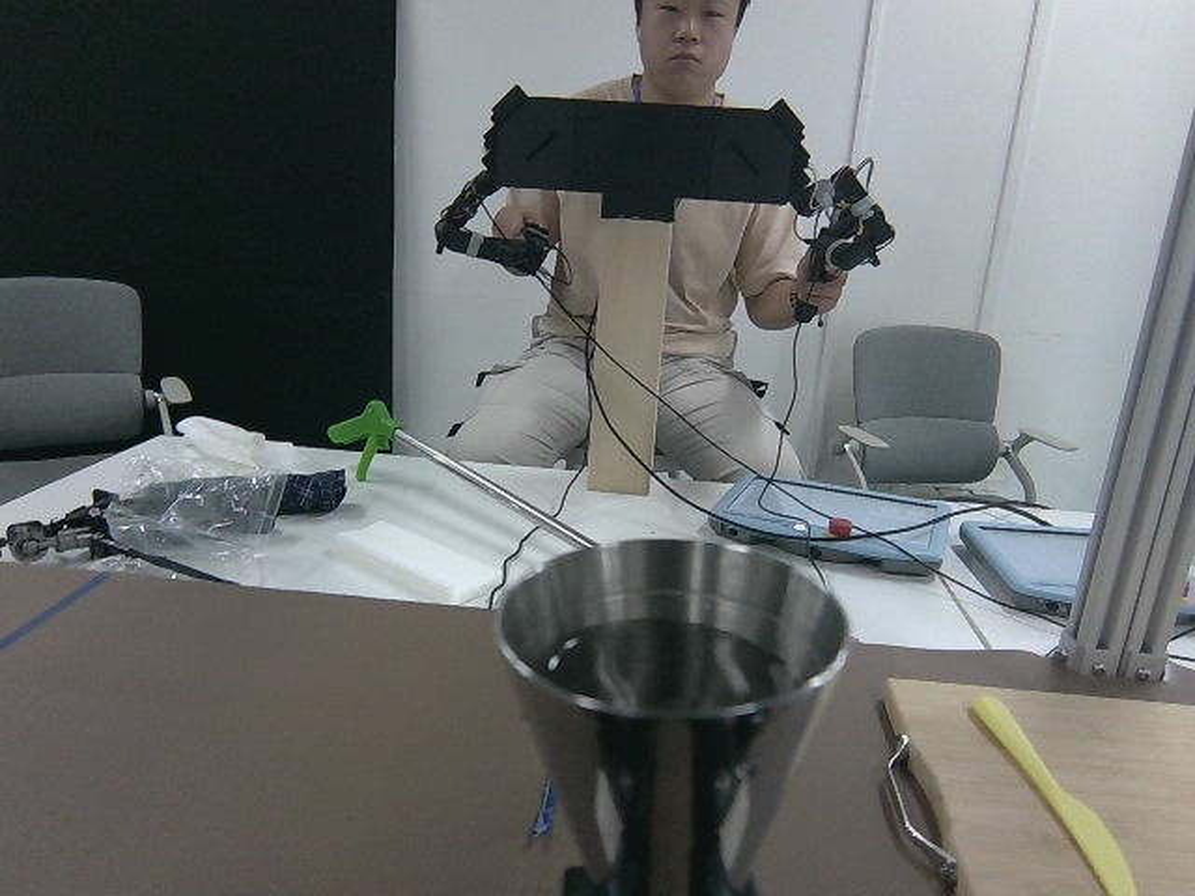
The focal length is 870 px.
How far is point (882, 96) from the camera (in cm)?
231.7
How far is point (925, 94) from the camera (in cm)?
230.9
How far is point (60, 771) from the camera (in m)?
0.481
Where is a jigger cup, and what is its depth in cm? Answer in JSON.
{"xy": [674, 717], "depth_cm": 18.3}
